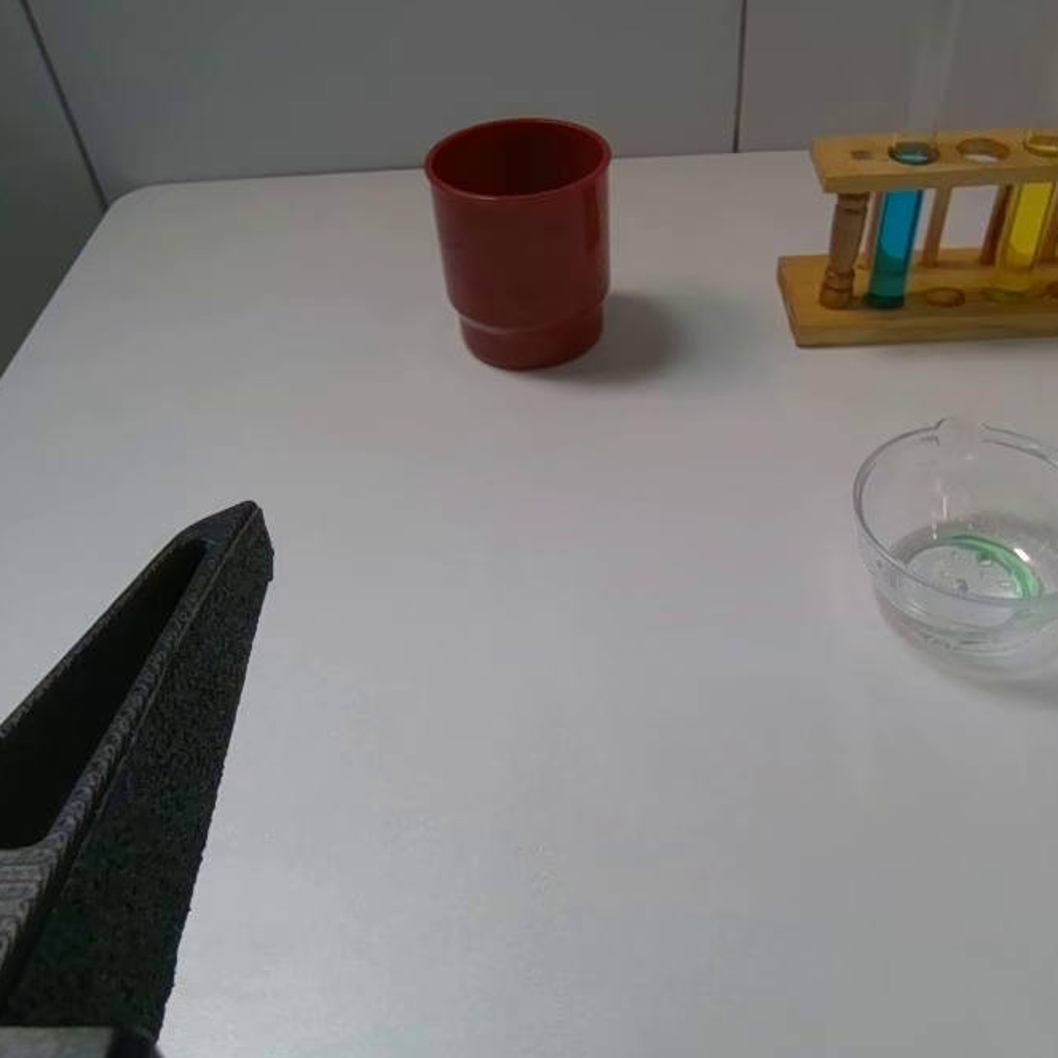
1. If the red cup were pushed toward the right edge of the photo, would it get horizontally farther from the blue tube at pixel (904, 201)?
no
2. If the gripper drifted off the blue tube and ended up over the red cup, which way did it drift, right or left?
left
